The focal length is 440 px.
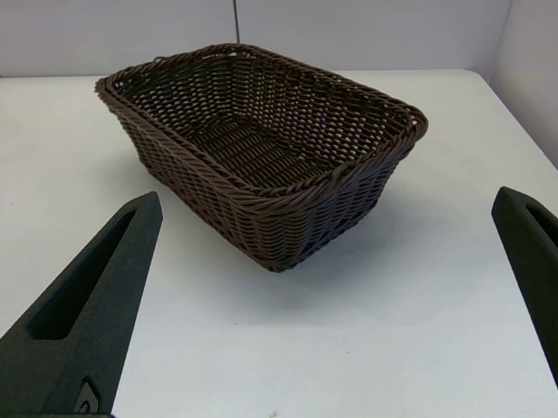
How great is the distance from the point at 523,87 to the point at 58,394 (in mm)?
695

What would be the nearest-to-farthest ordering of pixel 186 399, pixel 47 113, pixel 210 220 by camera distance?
1. pixel 186 399
2. pixel 210 220
3. pixel 47 113

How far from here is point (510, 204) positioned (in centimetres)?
11.1

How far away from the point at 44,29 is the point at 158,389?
656 millimetres

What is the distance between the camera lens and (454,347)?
297mm

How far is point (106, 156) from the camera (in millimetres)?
530

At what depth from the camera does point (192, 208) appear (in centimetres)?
42.5

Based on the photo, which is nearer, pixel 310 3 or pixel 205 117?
pixel 205 117

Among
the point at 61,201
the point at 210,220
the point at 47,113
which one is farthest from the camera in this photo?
the point at 47,113

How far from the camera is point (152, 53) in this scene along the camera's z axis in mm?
722

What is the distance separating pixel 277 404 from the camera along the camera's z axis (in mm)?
270

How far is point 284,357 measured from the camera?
29.7 cm

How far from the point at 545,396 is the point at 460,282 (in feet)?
0.33

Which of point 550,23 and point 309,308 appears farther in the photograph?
point 550,23

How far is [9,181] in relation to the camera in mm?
494

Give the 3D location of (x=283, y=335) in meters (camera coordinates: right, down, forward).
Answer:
(0.003, 0.092, 0.311)

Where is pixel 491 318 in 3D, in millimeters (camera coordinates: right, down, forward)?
(157, 81, 314)

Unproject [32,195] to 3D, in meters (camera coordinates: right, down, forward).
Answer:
(-0.263, -0.014, 0.468)

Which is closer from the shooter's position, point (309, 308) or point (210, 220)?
point (309, 308)

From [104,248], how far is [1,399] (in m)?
0.04

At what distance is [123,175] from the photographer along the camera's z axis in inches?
19.48

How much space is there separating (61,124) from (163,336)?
0.42 metres

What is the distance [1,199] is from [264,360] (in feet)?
1.15
